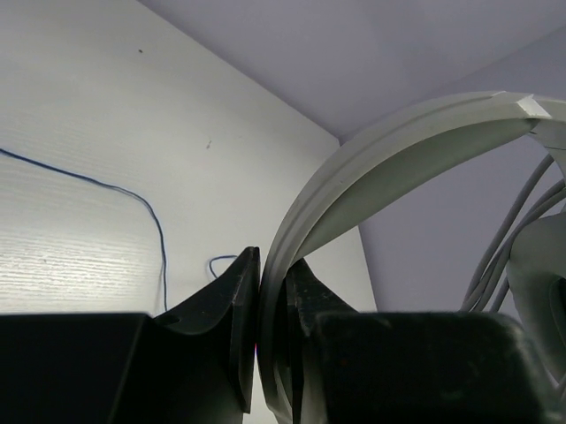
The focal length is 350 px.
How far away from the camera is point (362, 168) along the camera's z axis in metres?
0.100

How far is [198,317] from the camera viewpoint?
7.5 cm

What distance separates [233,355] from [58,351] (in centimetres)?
4.9

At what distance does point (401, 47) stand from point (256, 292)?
0.664 meters

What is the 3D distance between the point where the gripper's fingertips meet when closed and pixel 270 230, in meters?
0.396

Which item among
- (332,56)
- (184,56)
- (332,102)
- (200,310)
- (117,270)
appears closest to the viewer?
(200,310)

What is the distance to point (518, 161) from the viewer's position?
66.7cm

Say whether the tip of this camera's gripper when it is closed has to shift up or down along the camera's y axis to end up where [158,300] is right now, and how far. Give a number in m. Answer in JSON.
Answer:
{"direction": "down", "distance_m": 0.070}

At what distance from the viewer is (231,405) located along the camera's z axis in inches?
3.00

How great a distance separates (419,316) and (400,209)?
79.9 centimetres

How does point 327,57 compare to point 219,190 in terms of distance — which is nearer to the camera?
point 219,190

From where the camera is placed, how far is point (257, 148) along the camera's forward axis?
23.33 inches

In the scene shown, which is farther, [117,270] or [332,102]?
[332,102]

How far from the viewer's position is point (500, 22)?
0.621m

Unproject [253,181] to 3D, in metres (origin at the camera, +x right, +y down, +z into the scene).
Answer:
(-0.051, -0.056, 0.551)

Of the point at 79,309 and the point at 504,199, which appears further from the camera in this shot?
the point at 504,199

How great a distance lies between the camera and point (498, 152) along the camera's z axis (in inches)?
27.19

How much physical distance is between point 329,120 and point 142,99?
19.94 inches

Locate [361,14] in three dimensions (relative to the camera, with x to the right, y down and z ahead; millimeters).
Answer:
(124, -331, 561)

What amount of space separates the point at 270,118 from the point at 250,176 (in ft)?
0.544

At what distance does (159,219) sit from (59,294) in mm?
128

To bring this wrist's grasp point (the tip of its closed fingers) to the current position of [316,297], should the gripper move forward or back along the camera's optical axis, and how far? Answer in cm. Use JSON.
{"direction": "back", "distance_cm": 5.9}

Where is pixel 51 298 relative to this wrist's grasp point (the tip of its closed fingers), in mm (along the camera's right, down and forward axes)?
(-185, 50, 130)

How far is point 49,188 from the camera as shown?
11.99 inches

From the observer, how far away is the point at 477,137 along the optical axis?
109mm

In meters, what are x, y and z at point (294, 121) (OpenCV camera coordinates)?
(0.018, -0.203, 0.736)

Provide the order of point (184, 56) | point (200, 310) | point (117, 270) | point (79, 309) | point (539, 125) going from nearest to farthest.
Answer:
1. point (200, 310)
2. point (539, 125)
3. point (79, 309)
4. point (117, 270)
5. point (184, 56)
